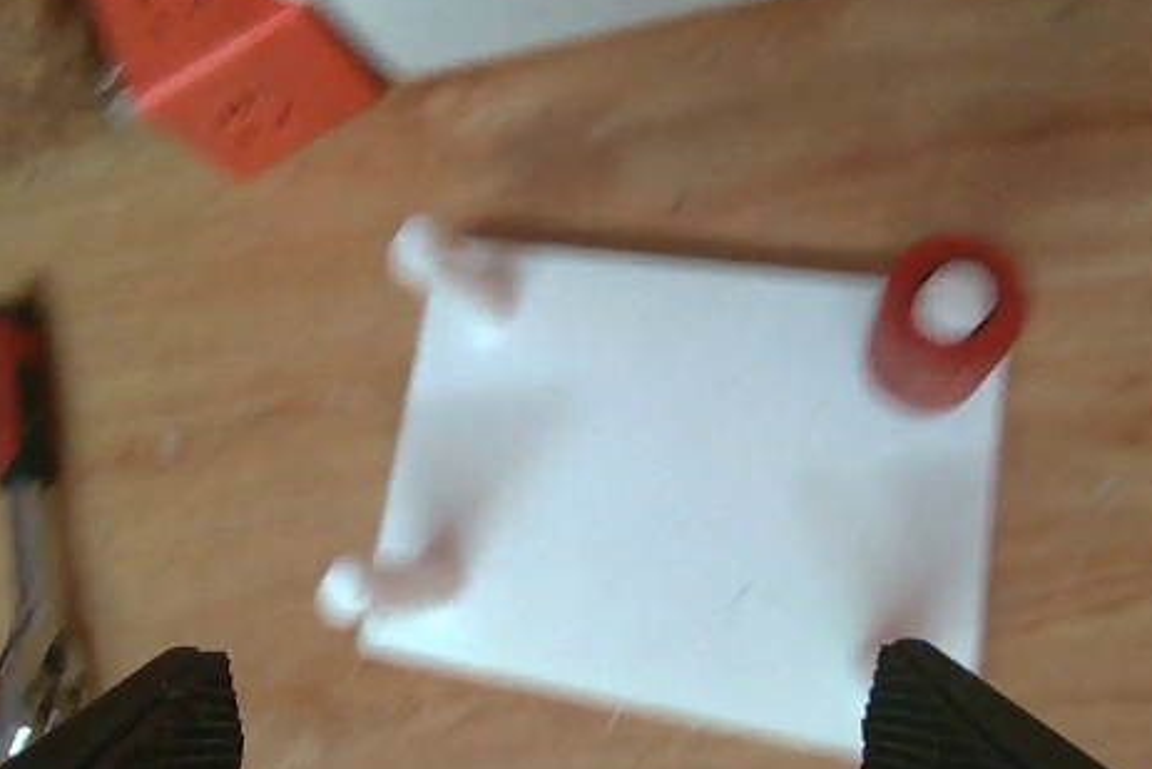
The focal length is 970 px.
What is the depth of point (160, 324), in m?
0.327
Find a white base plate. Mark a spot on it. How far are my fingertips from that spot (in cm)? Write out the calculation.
Where the fingertips would meet: pixel (553, 689), depth ≈ 9.6 cm
White base plate: pixel (665, 474), depth ≈ 26.0 cm
Ahead = object depth - fingertip depth = 26.0 - 9.6 = 16.4 cm
Right of the fingertips ≈ 3.2 cm
Down from the fingertips ≈ -0.1 cm
Straight-line distance = √(ahead² + right² + down²) = √(16.4² + 3.2² + (-0.1)²) = 16.7 cm
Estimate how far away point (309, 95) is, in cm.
30.5
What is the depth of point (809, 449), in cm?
25.2
